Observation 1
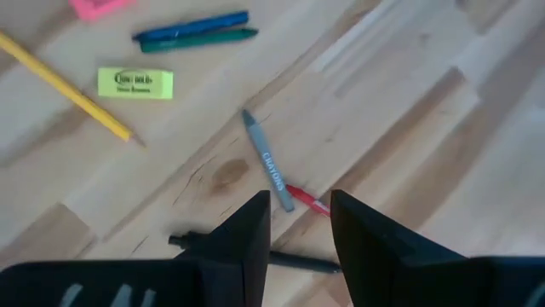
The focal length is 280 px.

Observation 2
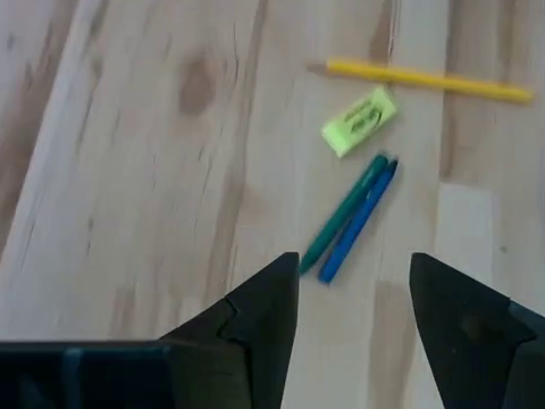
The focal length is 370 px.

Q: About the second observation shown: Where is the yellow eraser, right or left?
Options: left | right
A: right
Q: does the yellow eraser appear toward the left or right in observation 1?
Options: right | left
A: left
